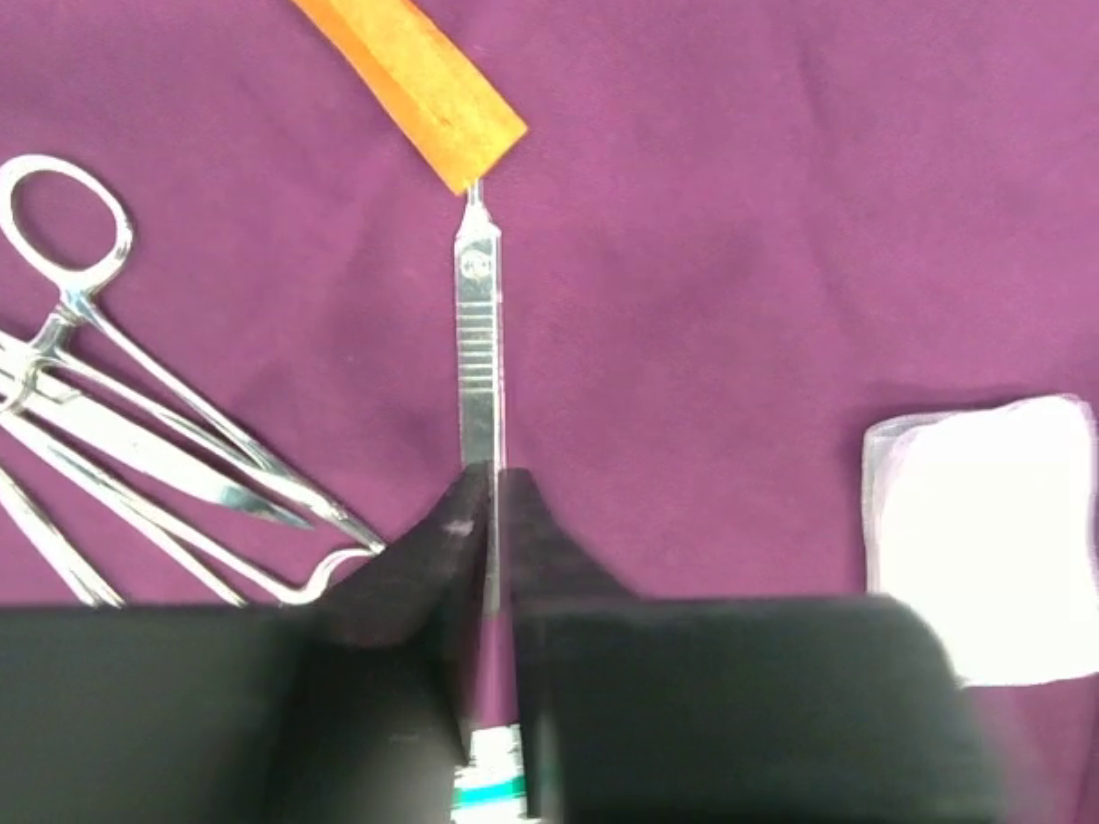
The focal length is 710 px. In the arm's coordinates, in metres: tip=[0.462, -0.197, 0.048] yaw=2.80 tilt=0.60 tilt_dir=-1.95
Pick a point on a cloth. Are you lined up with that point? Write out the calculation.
Cloth: at (795, 203)
Spot straight below the gripper: (498, 436)
Gap right in the image ≈ 0.067 m
Gap up in the image ≈ 0.054 m
Image right, in the arm's axes = (cos(yaw), sin(yaw)) = (cos(2.80), sin(2.80)) = (-0.942, 0.335)
Image up, in the arm's axes = (-sin(yaw), cos(yaw)) = (-0.335, -0.942)
Move = gap right × image right + gap up × image up = 0.067 × (-0.942, 0.335) + 0.054 × (-0.335, -0.942) = (-0.081, -0.028) m
Goal = tip + move = (0.462, -0.197) + (-0.081, -0.028) = (0.381, -0.225) m
Length of the move = √((-0.081)² + (-0.028)²) = 0.086 m
Lined up (within 0.02 m)? 0.086 ≥ 0.02, so no
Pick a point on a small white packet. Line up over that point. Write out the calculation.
Small white packet: at (976, 497)
Spot straight below the gripper: (498, 436)
Gap right in the image ≈ 0.109 m
Gap up in the image ≈ -0.011 m
Image right, in the arm's axes = (cos(yaw), sin(yaw)) = (cos(2.80), sin(2.80)) = (-0.942, 0.335)
Image up, in the arm's axes = (-sin(yaw), cos(yaw)) = (-0.335, -0.942)
Move = gap right × image right + gap up × image up = 0.109 × (-0.942, 0.335) + (-0.011) × (-0.335, -0.942) = (-0.099, 0.047) m
Goal = tip + move = (0.462, -0.197) + (-0.099, 0.047) = (0.363, -0.150) m
Length of the move = √((-0.099)² + 0.047²) = 0.110 m
Lined up before the move (within 0.02 m)? 0.110 ≥ 0.02, so no
